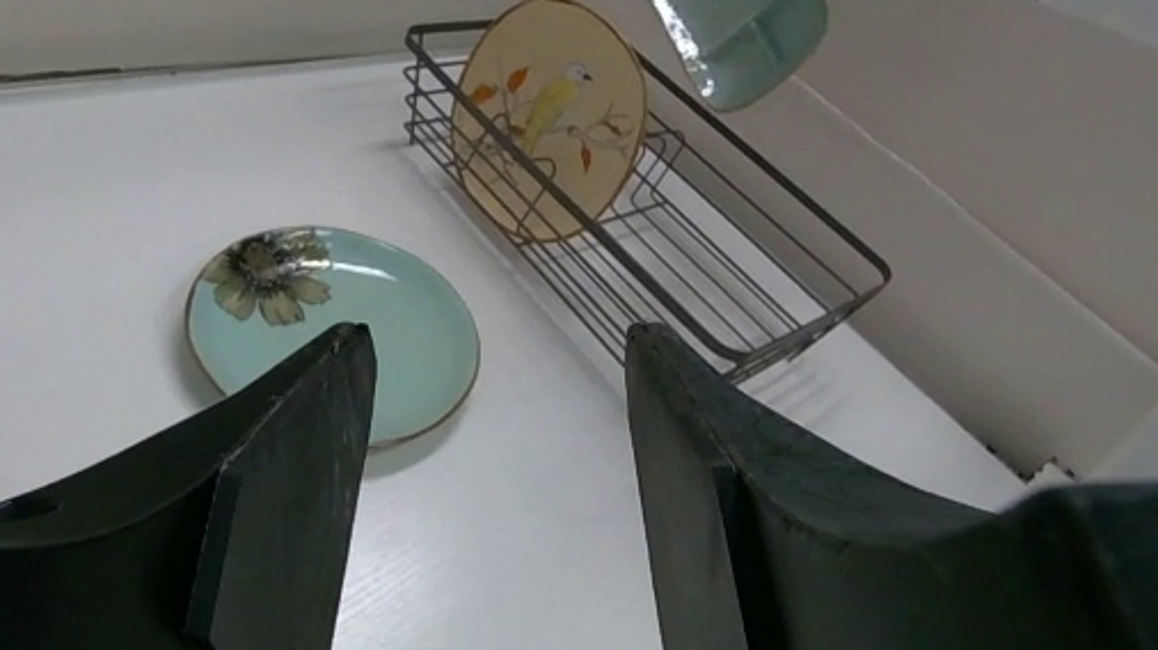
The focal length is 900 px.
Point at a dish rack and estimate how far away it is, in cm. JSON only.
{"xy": [756, 273], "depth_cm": 87.9}
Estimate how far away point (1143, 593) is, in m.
0.03
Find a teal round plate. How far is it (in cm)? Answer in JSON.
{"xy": [282, 284], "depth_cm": 62.8}
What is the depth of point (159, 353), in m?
0.56
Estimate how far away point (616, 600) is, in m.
0.54
